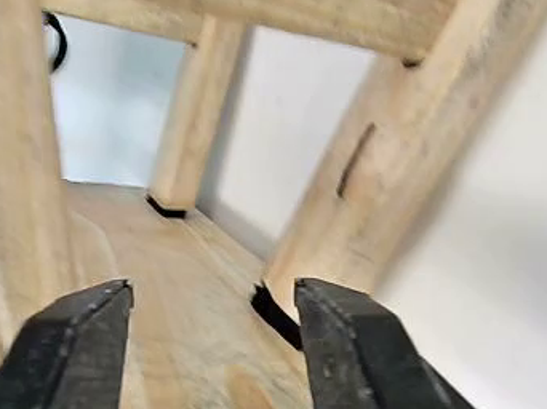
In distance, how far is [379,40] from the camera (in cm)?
15.9

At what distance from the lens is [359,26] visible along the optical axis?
15.3cm

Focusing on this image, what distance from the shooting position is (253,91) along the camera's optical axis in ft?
0.98

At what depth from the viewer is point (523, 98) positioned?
0.541 ft

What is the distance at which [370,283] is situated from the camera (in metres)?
0.19

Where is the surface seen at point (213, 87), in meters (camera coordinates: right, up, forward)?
(-0.038, 0.071, 0.309)

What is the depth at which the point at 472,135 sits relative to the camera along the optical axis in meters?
0.18

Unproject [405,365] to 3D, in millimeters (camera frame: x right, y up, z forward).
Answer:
(18, -22, 67)

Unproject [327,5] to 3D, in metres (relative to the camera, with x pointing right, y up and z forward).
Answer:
(0.013, 0.052, 0.144)

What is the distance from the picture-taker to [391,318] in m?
0.08

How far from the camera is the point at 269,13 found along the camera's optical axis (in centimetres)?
13.6

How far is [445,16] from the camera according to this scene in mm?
166
